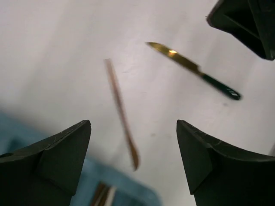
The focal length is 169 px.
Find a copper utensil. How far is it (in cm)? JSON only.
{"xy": [121, 112], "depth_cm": 30.7}
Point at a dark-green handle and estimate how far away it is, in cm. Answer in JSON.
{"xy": [219, 85], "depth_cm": 30.4}
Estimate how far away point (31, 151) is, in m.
0.081
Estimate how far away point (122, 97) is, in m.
0.307
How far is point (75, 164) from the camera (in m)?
0.116
